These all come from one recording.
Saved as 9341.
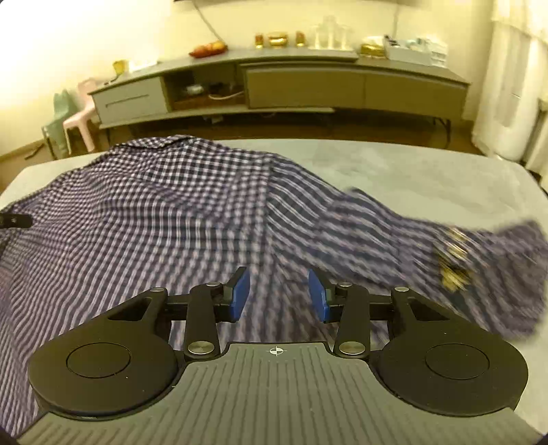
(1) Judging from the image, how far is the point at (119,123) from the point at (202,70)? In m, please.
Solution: Around 0.638m
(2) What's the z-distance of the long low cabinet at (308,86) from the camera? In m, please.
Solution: Around 1.044m
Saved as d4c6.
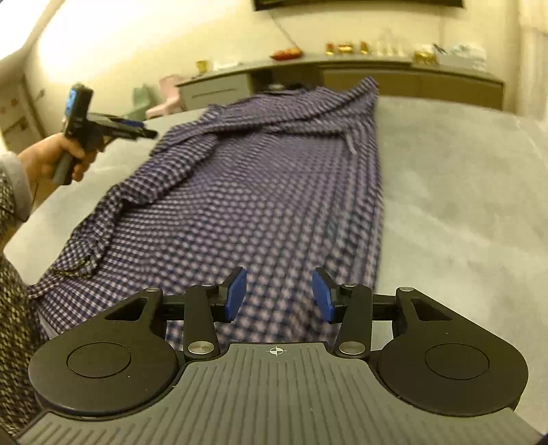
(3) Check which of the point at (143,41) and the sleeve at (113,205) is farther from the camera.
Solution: The point at (143,41)
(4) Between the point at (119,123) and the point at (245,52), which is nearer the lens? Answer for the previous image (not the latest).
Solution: The point at (245,52)
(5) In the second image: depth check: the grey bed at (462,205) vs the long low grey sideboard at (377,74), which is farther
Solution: The long low grey sideboard
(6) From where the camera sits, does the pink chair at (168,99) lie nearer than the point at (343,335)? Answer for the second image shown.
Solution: Nope
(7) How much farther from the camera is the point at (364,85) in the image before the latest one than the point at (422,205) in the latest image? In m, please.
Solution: 0.762m
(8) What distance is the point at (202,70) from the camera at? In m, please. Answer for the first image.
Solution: Around 1.242m
